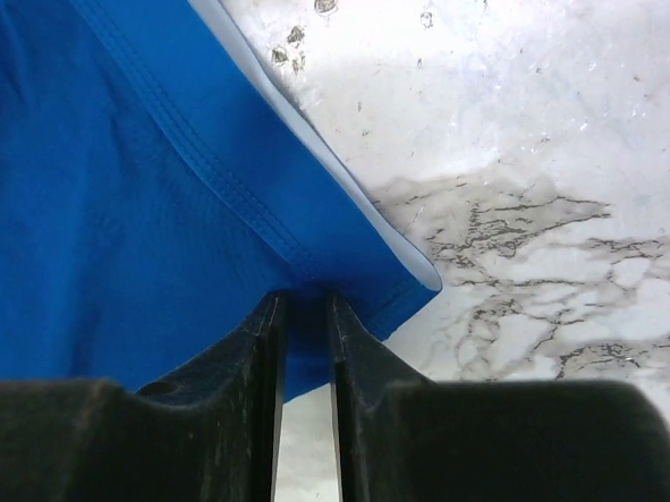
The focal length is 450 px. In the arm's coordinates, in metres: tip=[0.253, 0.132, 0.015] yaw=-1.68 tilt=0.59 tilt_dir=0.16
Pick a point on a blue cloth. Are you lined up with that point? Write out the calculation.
Blue cloth: at (137, 196)
Where the gripper would land: (306, 306)
Offset right in the picture ~ -0.056 m
Offset up in the picture ~ 0.037 m
Picture right, in the arm's axes = (cos(yaw), sin(yaw)) = (cos(-1.68), sin(-1.68)) = (-0.109, -0.994)
Picture up, in the arm's axes = (-sin(yaw), cos(yaw)) = (0.994, -0.109)
Move = offset right * picture right + offset up * picture up = -0.056 * (-0.109, -0.994) + 0.037 * (0.994, -0.109) = (0.043, 0.052) m
Target = tip + move = (0.253, 0.132) + (0.043, 0.052) = (0.296, 0.184) m
Length of the move = sqrt(0.043**2 + 0.052**2) = 0.067 m
Lined up (within 0.02 m)? 0.067 >= 0.02, so no
